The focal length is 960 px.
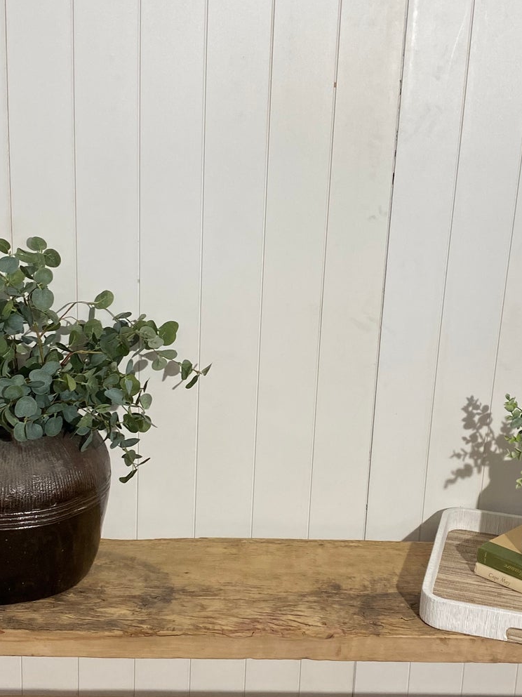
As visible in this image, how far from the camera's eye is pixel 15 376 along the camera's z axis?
5.34 feet

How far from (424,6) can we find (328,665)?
1.40 m

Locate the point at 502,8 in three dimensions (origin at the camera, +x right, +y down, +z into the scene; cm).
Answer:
(46, -64, 183)

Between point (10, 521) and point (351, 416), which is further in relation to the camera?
point (351, 416)

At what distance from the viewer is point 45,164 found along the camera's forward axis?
1879 millimetres

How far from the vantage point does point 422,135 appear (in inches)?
73.8

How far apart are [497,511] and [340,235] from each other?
27.3 inches

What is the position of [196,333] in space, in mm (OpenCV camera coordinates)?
(-130, -30, 1961)

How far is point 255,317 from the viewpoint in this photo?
1957 mm

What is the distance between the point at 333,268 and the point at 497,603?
0.72 m

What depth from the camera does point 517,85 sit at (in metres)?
1.86

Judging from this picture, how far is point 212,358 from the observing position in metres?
1.97

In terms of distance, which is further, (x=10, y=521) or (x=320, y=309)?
(x=320, y=309)

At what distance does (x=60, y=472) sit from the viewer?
5.49 feet

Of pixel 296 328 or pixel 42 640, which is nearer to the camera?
pixel 42 640

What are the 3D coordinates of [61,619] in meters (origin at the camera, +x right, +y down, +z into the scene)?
(-0.35, 0.48, 1.67)

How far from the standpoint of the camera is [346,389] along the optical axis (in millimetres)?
1997

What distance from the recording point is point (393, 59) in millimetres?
1844

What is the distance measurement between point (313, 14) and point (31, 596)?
3.91 feet

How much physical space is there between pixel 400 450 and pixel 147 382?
1.82 ft

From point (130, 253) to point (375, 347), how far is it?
0.53 meters
